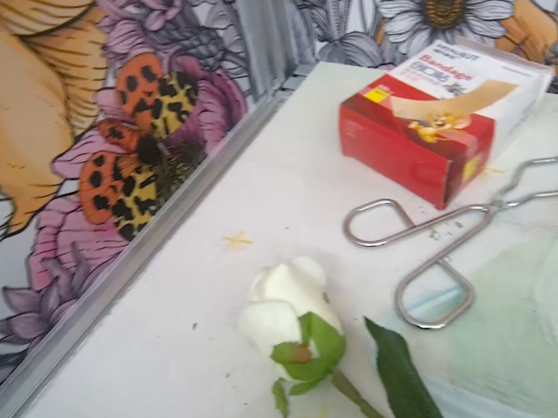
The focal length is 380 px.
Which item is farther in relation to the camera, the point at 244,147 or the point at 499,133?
the point at 244,147

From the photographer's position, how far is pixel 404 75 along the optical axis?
12.20 inches

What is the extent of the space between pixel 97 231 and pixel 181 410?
16.0 centimetres

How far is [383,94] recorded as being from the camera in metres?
0.295

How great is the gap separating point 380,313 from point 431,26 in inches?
11.27

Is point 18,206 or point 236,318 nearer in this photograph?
point 236,318

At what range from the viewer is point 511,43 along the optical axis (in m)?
0.339

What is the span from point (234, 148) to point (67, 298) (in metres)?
0.185

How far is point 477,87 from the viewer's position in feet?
0.923

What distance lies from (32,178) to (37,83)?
0.053 metres

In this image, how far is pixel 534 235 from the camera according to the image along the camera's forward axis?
232 millimetres

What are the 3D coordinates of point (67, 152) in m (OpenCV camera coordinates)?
(-0.135, -0.033, 0.295)

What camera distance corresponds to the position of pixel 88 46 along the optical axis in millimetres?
293

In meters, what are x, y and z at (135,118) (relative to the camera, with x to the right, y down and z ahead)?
(-0.105, -0.065, 0.334)

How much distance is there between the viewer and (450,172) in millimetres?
237

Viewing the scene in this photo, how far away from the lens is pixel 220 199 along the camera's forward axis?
33.0cm

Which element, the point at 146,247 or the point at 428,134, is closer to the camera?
the point at 428,134
